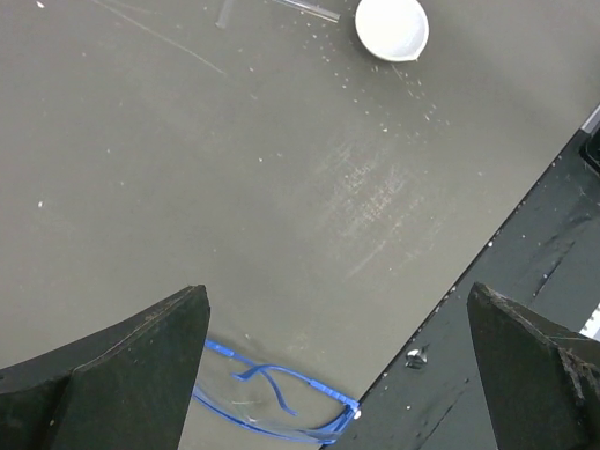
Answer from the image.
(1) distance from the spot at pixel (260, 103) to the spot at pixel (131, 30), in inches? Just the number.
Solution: 4.7
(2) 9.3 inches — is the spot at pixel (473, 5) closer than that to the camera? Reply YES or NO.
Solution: NO
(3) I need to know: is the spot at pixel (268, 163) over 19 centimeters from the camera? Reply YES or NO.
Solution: YES
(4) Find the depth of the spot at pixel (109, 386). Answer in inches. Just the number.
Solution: 3.5
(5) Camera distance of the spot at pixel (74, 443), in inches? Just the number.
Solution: 3.1
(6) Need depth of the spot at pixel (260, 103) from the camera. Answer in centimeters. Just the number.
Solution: 38.4
